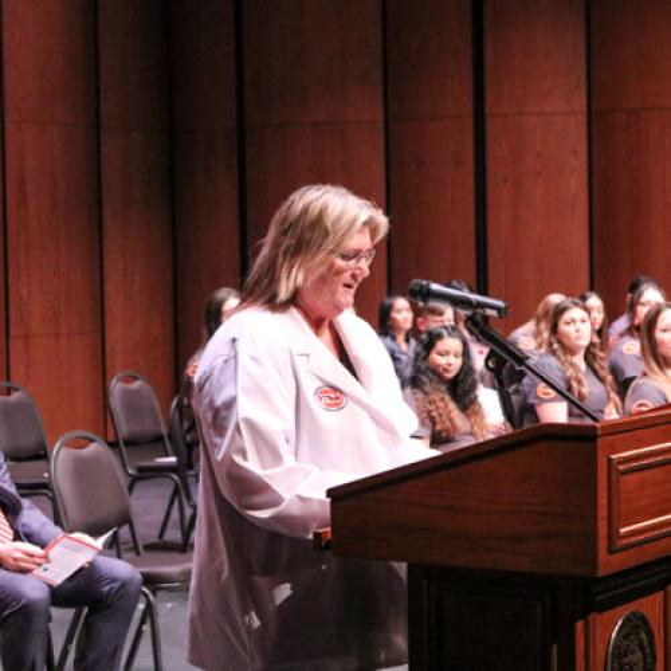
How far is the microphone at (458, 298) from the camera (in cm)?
513.8
